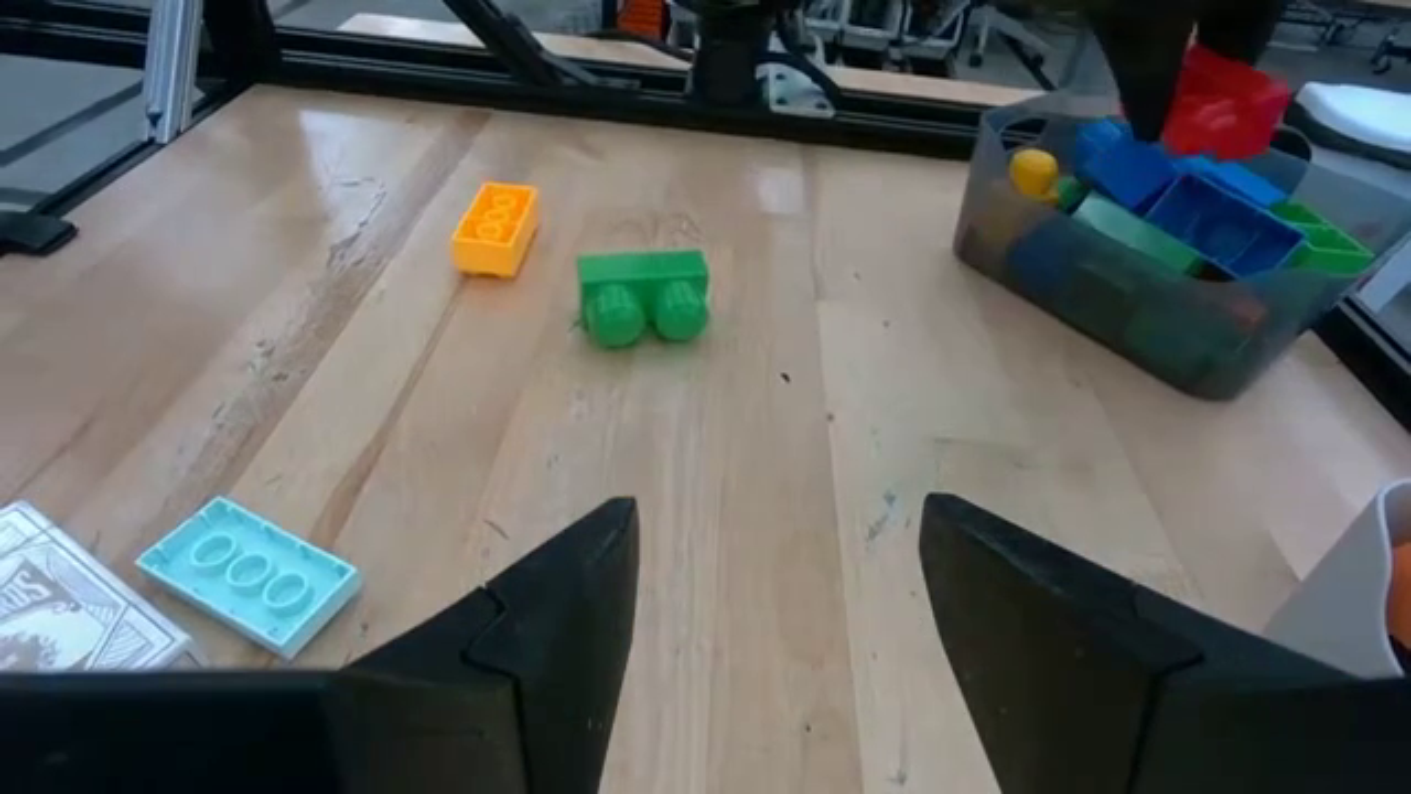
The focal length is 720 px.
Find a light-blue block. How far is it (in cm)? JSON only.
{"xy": [232, 563], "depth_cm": 23.4}
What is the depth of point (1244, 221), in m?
0.350
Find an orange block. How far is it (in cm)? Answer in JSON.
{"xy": [497, 228], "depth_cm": 38.2}
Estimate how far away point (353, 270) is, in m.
0.378
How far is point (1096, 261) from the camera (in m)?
0.371
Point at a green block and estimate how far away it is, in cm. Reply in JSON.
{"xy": [644, 287], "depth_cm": 34.4}
